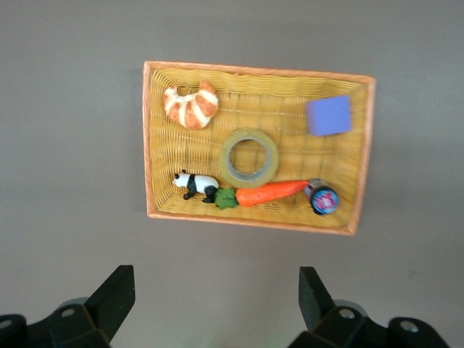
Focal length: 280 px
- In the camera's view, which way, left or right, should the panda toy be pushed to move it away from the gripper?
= left
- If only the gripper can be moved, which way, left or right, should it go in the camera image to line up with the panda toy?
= left
